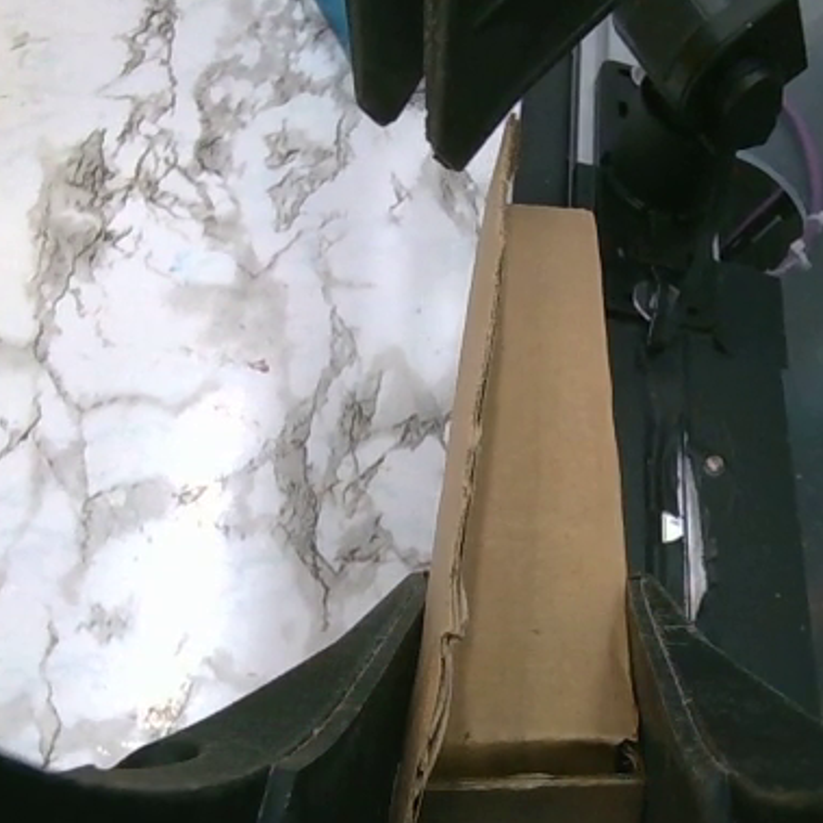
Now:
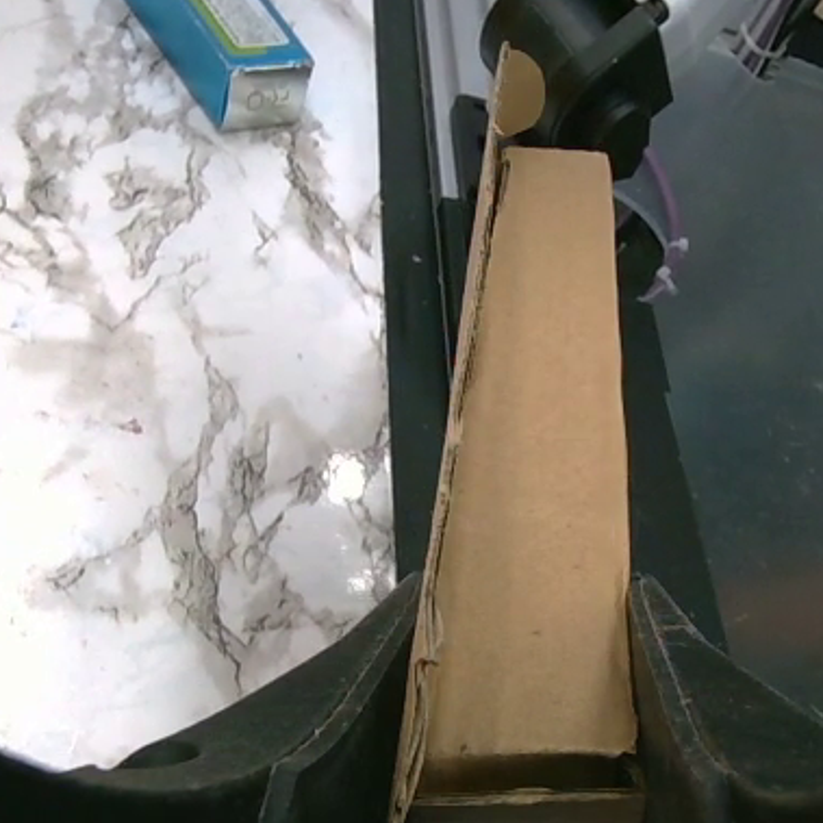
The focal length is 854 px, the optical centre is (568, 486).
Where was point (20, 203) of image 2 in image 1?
[189, 160]
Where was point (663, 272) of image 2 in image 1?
[797, 246]
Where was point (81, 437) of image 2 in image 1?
[216, 372]
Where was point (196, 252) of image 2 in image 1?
[335, 209]
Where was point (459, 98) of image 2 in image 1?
[605, 65]
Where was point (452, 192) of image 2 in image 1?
[588, 158]
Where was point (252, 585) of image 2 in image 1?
[349, 519]
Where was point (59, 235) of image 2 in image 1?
[218, 190]
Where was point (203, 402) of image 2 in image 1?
[325, 348]
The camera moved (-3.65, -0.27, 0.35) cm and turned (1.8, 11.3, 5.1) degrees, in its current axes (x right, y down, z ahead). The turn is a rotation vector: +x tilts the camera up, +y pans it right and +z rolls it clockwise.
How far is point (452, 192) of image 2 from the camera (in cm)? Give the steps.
Match in image 1: (588, 158)
Lens distortion: small
With the camera's turn undone = (588, 158) rotated by (-1.8, -11.3, -5.1) degrees = (390, 190)
Shift in x = 390 - 452 = -62 px
Pixels from centre = 390 - 568 = -178 px
Depth = (focal length × move right - pixels from centre × move ahead) / shift = (854 × (-3.65) - (-178) × 0.35) / (-62) = (-3117.1 - (-62.3)) / (-62) = -3054.8 / (-62) = 49.3 cm
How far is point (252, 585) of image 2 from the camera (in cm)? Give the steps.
Match in image 1: (349, 519)
Lens distortion: small
With the camera's turn undone = (349, 519) rotated by (-1.8, -11.3, -5.1) degrees = (162, 578)
Shift in x = 162 - 252 = -90 px
Pixels from centre = 162 - 568 = -406 px
Depth = (focal length × move right - pixels from centre × move ahead) / shift = (854 × (-3.65) - (-406) × 0.35) / (-90) = (-3117.1 - (-142.1)) / (-90) = -2975 / (-90) = 33.1 cm
